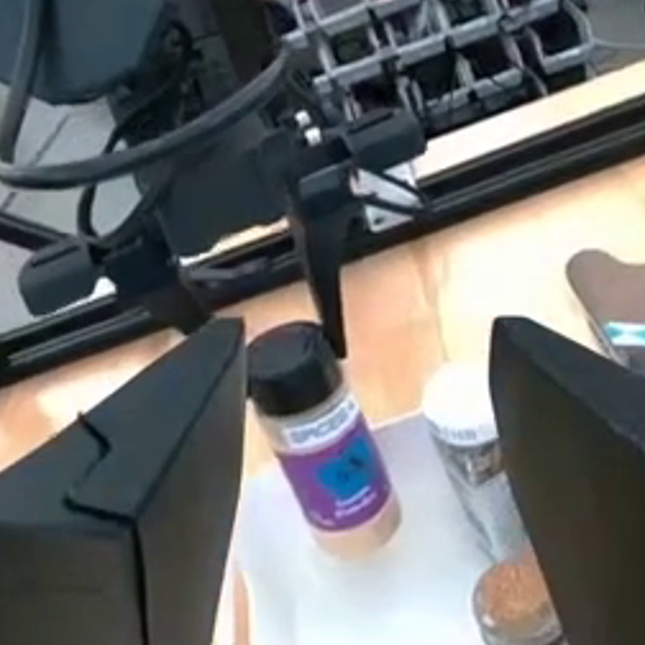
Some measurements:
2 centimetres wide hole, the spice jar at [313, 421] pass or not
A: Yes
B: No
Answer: B
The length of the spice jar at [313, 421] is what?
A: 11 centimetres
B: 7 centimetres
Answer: A
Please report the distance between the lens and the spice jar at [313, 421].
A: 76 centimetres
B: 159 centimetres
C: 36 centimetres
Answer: C
